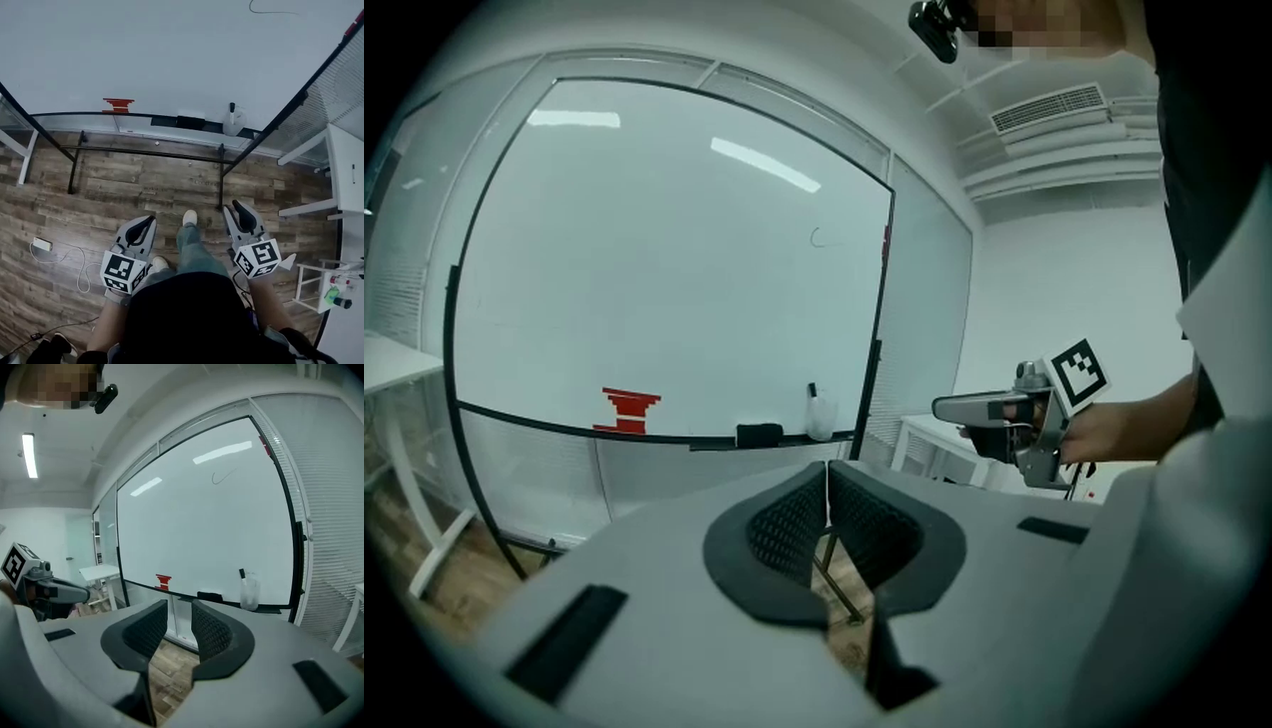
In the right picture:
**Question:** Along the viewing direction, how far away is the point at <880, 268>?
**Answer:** Its depth is about 673 millimetres.

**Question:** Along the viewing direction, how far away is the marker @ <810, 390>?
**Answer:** Its depth is about 590 millimetres.

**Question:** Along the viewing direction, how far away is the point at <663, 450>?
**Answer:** Its depth is about 553 millimetres.

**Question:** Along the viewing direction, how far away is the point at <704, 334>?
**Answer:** Its depth is about 436 millimetres.

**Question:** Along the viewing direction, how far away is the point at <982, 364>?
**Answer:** Its depth is about 1505 millimetres.

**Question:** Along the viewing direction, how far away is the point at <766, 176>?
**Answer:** Its depth is about 439 millimetres.

